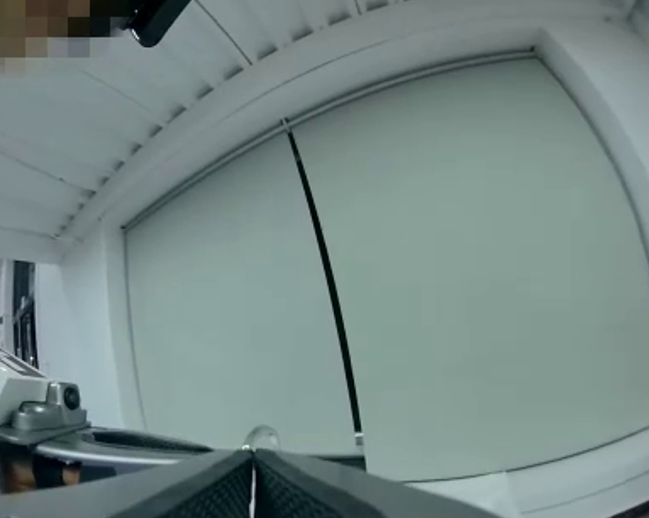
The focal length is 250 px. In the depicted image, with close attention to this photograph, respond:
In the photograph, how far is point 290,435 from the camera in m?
1.21

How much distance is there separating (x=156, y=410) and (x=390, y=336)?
1.82 meters

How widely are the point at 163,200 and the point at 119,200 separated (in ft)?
1.36

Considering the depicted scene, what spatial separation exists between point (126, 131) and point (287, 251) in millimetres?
1548

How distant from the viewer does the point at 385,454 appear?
3.529 feet

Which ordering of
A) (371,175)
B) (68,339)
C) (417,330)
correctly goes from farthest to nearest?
(68,339)
(371,175)
(417,330)

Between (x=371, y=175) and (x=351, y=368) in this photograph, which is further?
(x=371, y=175)

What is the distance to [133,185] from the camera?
67.71 inches

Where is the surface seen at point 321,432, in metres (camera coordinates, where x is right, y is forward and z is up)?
(0.026, 1.182, -0.916)

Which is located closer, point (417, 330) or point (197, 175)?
point (417, 330)

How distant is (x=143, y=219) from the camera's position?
195.1cm

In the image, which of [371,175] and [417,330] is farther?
[371,175]

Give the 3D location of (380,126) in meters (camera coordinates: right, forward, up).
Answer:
(0.345, 1.532, 0.778)

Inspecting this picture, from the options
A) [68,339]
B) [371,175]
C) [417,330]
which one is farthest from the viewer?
[68,339]

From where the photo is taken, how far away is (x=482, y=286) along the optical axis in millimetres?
1190

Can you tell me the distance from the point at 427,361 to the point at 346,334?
1.364 feet

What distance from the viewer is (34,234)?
1.74 metres

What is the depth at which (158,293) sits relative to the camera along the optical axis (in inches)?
67.26

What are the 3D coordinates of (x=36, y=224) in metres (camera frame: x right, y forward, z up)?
(-2.904, 1.673, 0.606)

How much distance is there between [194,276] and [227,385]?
2.630ft

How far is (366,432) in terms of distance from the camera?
44.42 inches

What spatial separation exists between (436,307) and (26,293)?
247.47 inches

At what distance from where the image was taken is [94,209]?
5.873 ft
